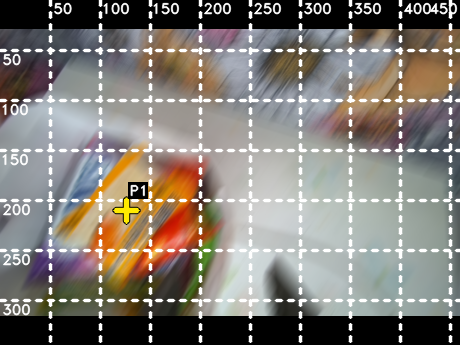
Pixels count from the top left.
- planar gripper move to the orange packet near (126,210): 3 inches left, 0 inches up
